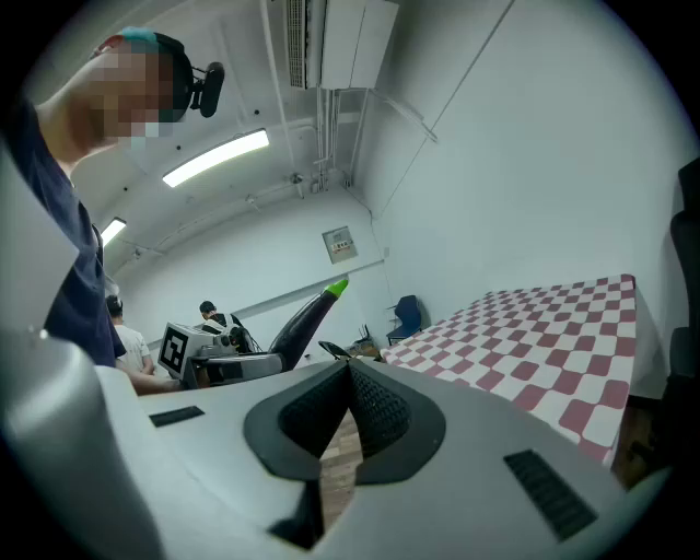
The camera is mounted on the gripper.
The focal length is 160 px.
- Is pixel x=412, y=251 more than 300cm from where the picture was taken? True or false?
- false
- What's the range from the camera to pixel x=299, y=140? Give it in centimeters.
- From the viewpoint of this photo, pixel x=299, y=140 is 185.3cm away.
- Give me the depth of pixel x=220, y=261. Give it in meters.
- In this image, the depth of pixel x=220, y=261 is roughly 2.488m.
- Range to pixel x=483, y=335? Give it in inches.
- The estimated depth of pixel x=483, y=335 from the camera is 24.0in.
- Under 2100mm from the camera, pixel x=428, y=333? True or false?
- true
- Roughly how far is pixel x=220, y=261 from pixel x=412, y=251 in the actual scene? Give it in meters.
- The Euclidean distance from pixel x=220, y=261 to pixel x=412, y=251 measures 3.146m.
